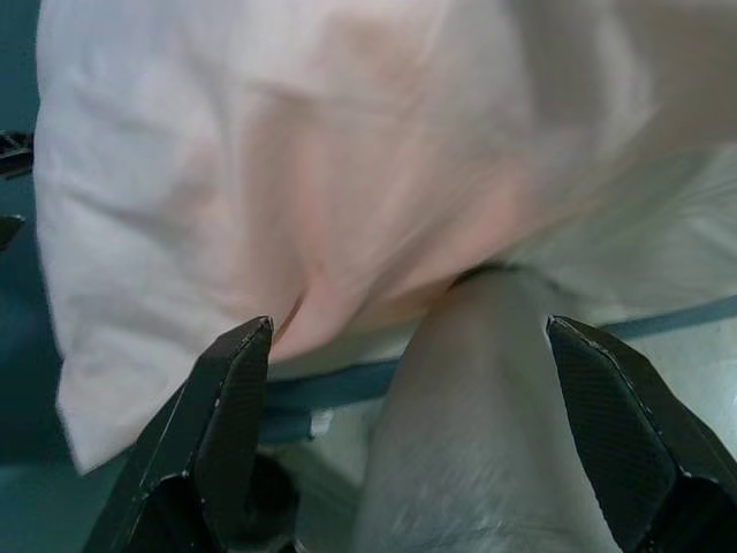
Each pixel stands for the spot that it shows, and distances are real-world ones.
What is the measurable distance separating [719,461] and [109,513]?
0.283 ft

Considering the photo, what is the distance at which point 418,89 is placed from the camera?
0.480ft

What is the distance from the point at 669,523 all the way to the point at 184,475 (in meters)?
0.073

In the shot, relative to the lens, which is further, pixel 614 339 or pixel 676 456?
pixel 614 339

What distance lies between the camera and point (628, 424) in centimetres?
8.0

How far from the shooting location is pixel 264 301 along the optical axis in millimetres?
212

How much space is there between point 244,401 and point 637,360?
0.075 meters

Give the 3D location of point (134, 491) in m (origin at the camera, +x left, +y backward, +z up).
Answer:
(0.033, -0.064, -0.031)

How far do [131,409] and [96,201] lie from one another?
0.377 feet

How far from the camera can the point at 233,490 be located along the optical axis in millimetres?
81

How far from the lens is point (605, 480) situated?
0.087 m

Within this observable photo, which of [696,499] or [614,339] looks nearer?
[696,499]

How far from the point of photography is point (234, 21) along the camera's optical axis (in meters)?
0.142

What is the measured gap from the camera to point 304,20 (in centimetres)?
14.1

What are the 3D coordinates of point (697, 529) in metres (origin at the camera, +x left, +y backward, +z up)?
(-0.049, -0.069, -0.039)

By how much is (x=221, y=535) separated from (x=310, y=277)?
14.1 centimetres

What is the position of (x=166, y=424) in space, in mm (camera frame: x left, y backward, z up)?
(33, -74, -25)

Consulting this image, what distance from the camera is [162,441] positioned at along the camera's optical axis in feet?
0.234

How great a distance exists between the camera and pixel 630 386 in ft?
0.269
